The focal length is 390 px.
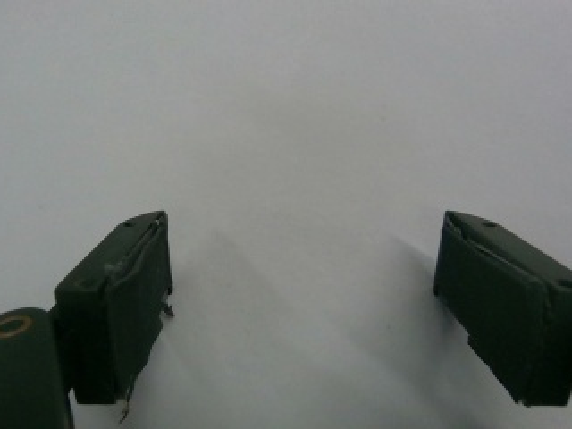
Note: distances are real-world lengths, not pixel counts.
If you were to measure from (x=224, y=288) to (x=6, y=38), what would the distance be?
14.0 centimetres

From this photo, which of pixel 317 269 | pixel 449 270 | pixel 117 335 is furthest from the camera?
pixel 317 269

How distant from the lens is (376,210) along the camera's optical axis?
0.385 feet

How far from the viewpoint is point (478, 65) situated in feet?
0.497

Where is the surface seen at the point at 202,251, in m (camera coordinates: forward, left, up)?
(0.108, 0.023, -0.010)

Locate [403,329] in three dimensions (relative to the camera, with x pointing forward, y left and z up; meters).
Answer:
(0.101, -0.030, -0.030)

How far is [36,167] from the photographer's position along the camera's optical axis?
11.8 cm

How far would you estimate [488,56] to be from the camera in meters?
0.154

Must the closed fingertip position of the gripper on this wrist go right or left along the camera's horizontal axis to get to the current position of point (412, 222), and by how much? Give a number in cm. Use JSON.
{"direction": "right", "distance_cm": 3.3}

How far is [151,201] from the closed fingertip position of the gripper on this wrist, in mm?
47

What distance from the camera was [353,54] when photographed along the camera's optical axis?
0.496 feet

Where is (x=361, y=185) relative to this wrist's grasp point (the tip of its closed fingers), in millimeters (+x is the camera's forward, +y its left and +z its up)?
(9, -19, 18)

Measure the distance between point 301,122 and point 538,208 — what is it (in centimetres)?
7.9

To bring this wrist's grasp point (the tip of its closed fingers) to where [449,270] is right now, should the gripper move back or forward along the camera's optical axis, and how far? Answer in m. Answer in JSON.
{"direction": "back", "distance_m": 0.026}

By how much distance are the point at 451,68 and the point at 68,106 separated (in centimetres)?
14.1

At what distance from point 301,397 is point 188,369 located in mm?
28

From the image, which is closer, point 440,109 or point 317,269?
point 317,269

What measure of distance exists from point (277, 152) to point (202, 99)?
0.116ft

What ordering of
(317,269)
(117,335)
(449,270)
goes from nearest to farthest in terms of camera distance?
(117,335) < (449,270) < (317,269)

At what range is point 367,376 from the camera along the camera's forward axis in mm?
95

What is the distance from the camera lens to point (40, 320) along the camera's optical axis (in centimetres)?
5.9

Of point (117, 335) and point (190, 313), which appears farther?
point (190, 313)

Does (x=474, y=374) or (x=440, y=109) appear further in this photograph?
(x=440, y=109)

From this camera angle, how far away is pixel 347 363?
9.6 cm

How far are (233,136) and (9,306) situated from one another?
3.15 inches

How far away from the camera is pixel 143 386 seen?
0.090 meters

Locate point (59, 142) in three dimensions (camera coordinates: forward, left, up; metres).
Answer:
(0.124, 0.074, 0.024)
